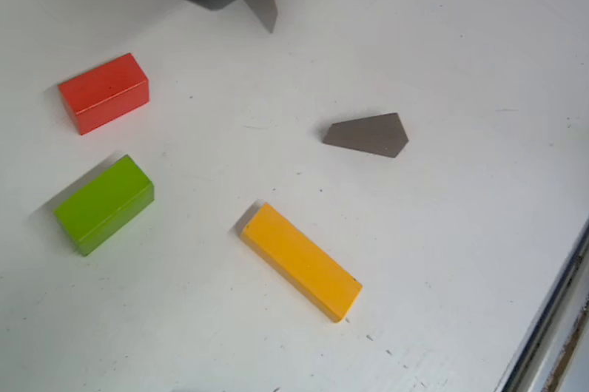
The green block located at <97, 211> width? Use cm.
3.6 cm
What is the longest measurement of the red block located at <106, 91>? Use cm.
6.0 cm
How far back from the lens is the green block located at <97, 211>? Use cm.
33.2 cm
